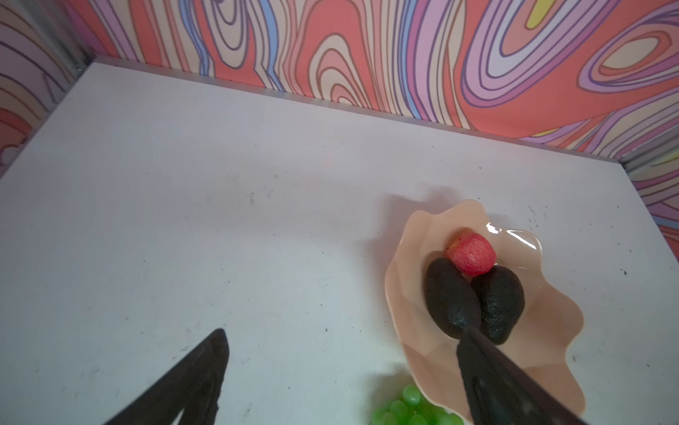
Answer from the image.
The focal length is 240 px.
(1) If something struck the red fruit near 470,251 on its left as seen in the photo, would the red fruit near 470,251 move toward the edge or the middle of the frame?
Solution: the edge
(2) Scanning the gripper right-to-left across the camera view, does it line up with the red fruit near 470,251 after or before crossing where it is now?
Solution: before
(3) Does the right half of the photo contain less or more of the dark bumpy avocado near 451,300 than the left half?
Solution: more
